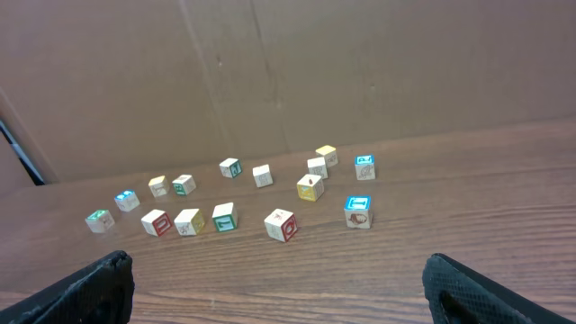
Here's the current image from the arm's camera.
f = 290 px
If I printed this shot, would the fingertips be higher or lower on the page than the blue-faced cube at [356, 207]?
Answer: Lower
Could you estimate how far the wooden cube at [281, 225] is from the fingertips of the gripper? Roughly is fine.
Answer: 29 cm
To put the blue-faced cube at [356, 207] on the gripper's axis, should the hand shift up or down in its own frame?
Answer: Down
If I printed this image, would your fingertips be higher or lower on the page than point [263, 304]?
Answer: Higher
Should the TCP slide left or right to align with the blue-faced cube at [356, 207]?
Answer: Right
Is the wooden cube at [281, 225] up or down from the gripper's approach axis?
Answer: Down
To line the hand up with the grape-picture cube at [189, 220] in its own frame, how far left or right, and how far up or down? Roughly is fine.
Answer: 15 cm to the left, 20 cm down
